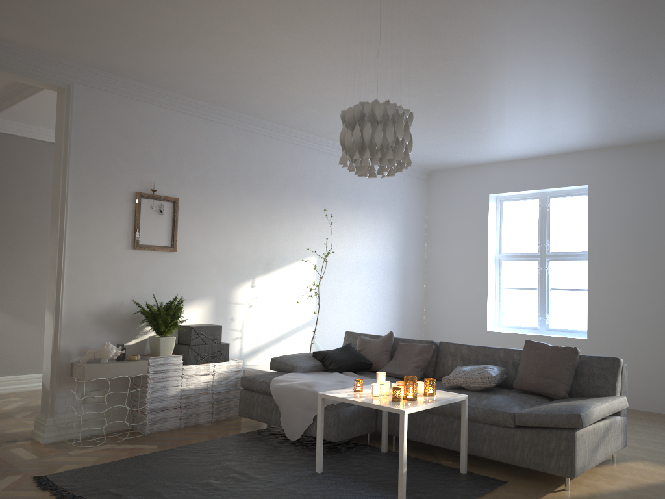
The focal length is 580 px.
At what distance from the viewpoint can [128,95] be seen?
4.66m

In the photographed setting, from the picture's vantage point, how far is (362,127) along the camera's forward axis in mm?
2734

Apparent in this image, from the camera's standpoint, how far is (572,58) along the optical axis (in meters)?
3.94

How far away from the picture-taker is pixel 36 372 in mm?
6136

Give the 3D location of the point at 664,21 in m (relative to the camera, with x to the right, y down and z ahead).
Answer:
(1.94, -1.39, 3.37)

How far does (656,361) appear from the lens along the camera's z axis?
5.88 meters

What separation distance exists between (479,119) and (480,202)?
2085mm

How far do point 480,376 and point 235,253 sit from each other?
2.53 m

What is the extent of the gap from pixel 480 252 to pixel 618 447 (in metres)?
3.56

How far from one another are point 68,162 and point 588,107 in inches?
168

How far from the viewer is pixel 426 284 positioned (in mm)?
7799

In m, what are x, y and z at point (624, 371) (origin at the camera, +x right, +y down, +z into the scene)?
(2.09, 0.81, 4.12)

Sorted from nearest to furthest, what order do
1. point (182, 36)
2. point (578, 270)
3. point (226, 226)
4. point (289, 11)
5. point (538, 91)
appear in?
point (289, 11) < point (182, 36) < point (538, 91) < point (226, 226) < point (578, 270)

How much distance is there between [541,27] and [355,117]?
1623mm

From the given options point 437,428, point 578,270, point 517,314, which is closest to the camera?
point 437,428

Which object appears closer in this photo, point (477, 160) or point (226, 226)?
point (226, 226)

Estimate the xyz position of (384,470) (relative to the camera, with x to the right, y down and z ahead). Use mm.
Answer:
(334, 1372, 3727)

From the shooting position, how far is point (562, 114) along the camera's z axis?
16.9 ft

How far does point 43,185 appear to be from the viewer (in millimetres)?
6215

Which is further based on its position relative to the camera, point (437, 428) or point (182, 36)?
point (437, 428)

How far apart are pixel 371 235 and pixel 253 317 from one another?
6.70ft

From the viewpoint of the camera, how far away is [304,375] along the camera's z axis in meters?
4.68

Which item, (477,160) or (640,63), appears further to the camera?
(477,160)
